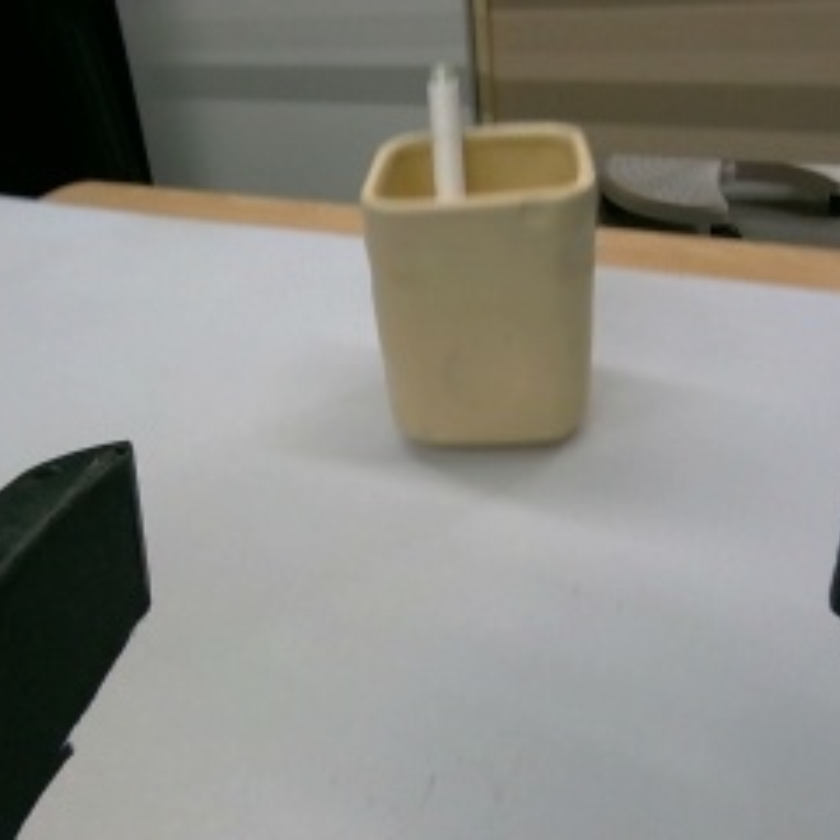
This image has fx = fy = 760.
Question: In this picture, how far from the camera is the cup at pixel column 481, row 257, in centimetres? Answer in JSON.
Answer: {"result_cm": 25.9}

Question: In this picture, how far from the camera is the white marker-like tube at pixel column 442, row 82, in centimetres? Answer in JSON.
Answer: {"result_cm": 29.5}

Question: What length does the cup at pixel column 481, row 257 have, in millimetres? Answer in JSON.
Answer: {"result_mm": 130}

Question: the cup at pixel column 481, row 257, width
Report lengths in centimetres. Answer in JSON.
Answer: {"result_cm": 7.7}

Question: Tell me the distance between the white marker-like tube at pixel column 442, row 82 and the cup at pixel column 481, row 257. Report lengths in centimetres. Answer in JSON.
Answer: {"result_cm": 8.5}

